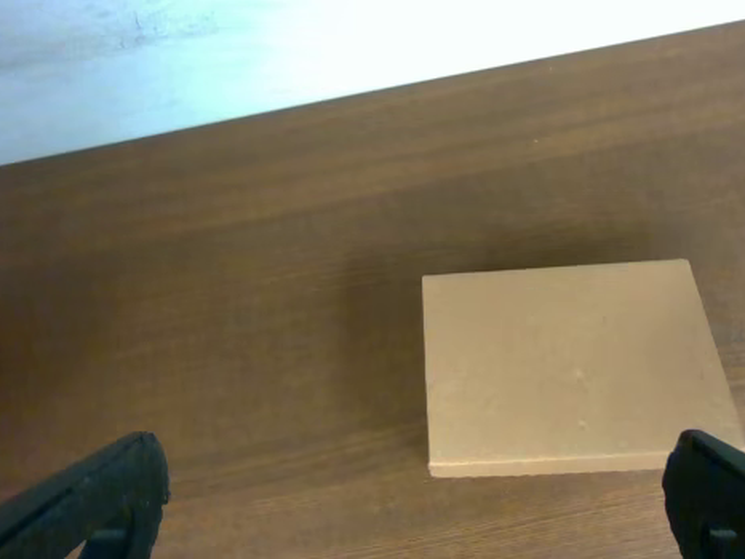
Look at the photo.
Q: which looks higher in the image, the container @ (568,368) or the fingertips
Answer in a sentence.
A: In the image, the container @ (568,368) appears higher than the fingertips.
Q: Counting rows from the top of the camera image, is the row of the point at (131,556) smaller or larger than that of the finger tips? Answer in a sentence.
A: The row number is larger for the point at (131,556).
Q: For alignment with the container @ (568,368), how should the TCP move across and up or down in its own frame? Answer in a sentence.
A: Move 3.8 in to the right and 5.5 in down.
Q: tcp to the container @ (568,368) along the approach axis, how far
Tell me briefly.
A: 8.5 in from the fingertips.
